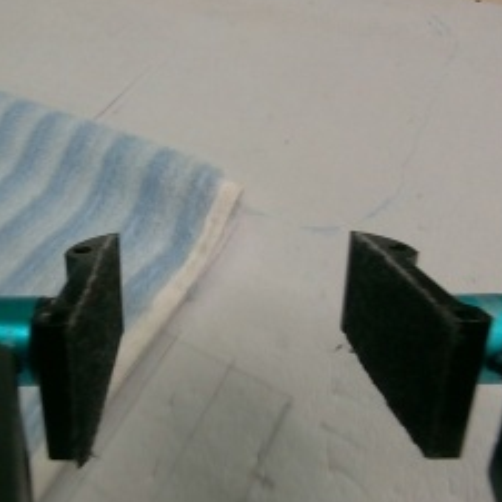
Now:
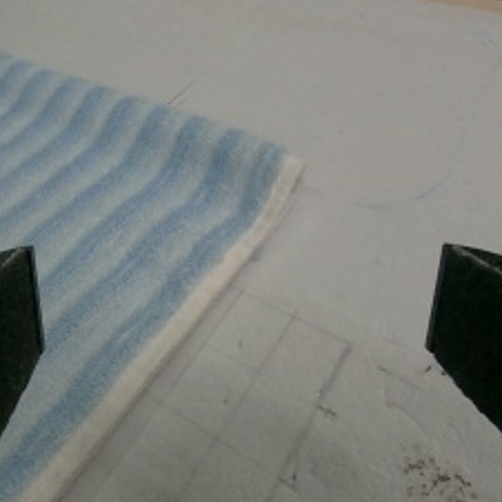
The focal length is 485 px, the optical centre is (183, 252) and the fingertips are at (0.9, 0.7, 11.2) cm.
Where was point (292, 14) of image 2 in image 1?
[235, 6]
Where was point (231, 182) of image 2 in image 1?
[163, 211]
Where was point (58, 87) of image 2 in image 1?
out of view
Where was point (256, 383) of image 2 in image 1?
[188, 450]
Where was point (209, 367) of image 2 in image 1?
[137, 434]
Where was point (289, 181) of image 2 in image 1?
[225, 209]
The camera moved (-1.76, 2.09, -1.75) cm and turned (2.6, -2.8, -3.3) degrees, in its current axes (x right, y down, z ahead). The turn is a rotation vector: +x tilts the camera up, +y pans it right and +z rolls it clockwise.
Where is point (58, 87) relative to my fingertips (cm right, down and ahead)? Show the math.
Match in image 1: out of view, so can't triangulate
Depth by eye ≈ 25.4 cm
Right of the camera = (x - centre x) * depth / focal length = (58 - 183) * 25.4 / 485 = -6.5 cm
Down from the camera = (y - centre y) * depth / focal length = (87 - 252) * 25.4 / 485 = -8.6 cm
Offset = (right, down, depth) - fingertips = (-6.5, -8.6, 25.4) - (0.9, 0.7, 11.2) = (-7.4, -9.3, 14.2) cm
Between the fingers? no
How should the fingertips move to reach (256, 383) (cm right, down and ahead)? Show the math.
Match in image 1: (188, 450)
Lens distortion: small
With the camera's turn undone = (188, 450) rotated by (-2.6, 2.8, 3.3) degrees = (200, 477)
Parallax in y = 477 - 383 = 94 px
Pixels from centre = 477 - 252 = 225 px
Depth = (focal length * move down - pixels from centre * move ahead) / parallax = (485 * 2.09 - 225 * (-1.75)) / 94 = (1013.65 - (-393.75)) / 94 = 1407.4 / 94 = 15.0 cm
Right of the camera = (x - centre x) * depth / focal length = (256 - 183) * 15.0 / 485 = 2.3 cm
Down from the camera = (y - centre y) * depth / focal length = (383 - 252) * 15.0 / 485 = 4.1 cm
Offset = (right, down, depth) - fingertips = (2.3, 4.1, 15.0) - (0.9, 0.7, 11.2) = (1.4, 3.4, 3.8) cm
Between the fingers? no
